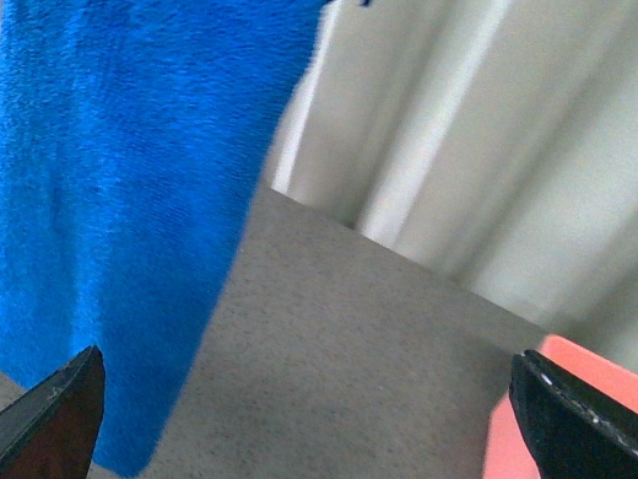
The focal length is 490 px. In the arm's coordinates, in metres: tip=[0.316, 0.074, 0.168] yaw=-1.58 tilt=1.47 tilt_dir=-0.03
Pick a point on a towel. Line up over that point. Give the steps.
Towel: at (136, 160)
Spot straight below the gripper: below the image
Error right in the image ≈ -0.048 m
Error up in the image ≈ 0.068 m
Image right, in the arm's axes = (cos(yaw), sin(yaw)) = (cos(-1.58), sin(-1.58)) = (-0.009, -1.000)
Image up, in the arm's axes = (-sin(yaw), cos(yaw)) = (1.000, -0.009)
Move = error right * image right + error up * image up = -0.048 * (-0.009, -1.000) + 0.068 * (1.000, -0.009) = (0.068, 0.047) m
Goal = tip + move = (0.316, 0.074) + (0.068, 0.047) = (0.384, 0.121) m
Distance to move = sqrt(0.068^2 + 0.047^2) = 0.083 m
Lined up already (within 0.02 m)? 0.083 >= 0.02, so no
